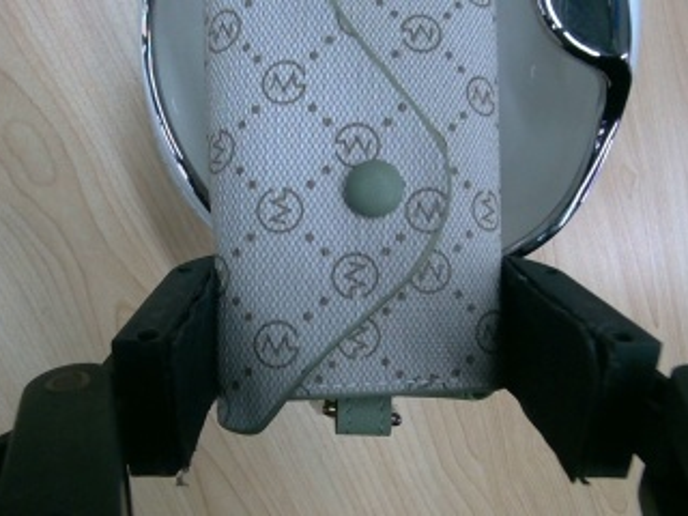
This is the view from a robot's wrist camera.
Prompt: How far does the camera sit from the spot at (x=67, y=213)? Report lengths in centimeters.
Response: 17.3 centimeters

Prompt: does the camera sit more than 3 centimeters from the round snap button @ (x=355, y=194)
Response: yes

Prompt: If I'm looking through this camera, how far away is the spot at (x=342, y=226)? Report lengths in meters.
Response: 0.081 meters

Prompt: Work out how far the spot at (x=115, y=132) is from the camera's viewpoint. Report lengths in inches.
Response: 6.9 inches

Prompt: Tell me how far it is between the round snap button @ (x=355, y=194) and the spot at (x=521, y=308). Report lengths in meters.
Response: 0.036 meters

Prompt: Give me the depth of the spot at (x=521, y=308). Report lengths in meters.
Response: 0.084 meters

